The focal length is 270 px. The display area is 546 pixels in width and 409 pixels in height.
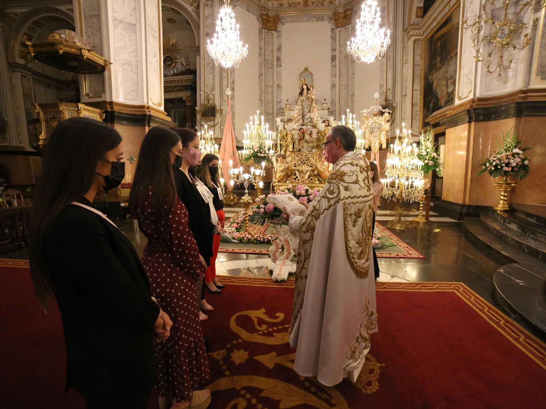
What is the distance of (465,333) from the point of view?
2.73 metres

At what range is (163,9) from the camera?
13.3 m

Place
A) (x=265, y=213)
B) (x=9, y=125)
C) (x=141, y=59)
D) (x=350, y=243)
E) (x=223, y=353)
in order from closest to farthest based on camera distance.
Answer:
(x=350, y=243), (x=223, y=353), (x=265, y=213), (x=141, y=59), (x=9, y=125)

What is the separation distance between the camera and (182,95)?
15704 millimetres

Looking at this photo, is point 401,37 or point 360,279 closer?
point 360,279

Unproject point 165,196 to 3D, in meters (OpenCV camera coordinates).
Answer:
(-0.62, -0.05, 1.61)

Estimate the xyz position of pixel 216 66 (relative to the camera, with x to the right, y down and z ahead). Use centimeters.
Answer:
(-259, -641, 1270)

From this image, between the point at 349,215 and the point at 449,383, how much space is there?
1.66 meters

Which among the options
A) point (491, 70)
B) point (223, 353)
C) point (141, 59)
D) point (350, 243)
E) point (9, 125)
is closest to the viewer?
point (350, 243)

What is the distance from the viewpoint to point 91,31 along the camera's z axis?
774 centimetres

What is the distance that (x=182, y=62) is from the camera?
15.6 metres

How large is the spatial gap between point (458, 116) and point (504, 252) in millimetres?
4738

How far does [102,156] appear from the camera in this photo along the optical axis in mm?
1151

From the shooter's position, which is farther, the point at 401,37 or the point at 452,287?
the point at 401,37

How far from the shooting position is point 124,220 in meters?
8.22

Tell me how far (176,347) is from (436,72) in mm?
13264

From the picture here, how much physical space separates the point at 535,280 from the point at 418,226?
3.82 meters

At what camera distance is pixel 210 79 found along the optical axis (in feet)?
42.4

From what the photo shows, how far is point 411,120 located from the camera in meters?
12.4

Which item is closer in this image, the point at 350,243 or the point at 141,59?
the point at 350,243

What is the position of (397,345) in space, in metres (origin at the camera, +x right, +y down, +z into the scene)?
(1.21, 1.37, 2.57)

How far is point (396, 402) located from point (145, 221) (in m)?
2.17

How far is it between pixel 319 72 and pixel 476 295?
13.8m
